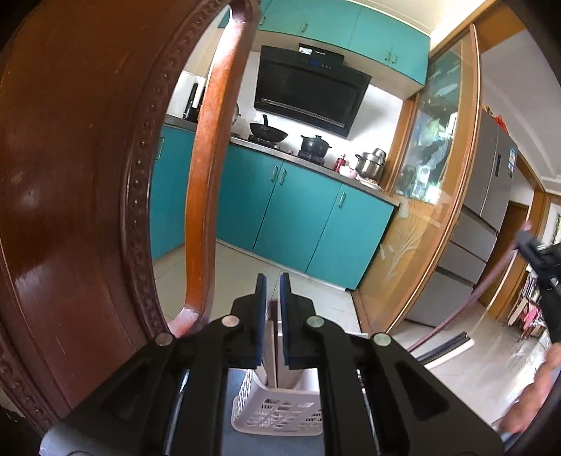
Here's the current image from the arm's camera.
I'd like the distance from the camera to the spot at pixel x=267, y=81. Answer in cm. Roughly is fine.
152cm
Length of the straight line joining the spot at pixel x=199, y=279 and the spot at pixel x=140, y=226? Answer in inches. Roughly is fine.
6in
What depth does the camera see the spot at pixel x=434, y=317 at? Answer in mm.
1293mm
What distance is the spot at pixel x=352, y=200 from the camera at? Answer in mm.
1375mm
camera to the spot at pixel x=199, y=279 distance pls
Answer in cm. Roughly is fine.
26cm
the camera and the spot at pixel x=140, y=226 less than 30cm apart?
yep
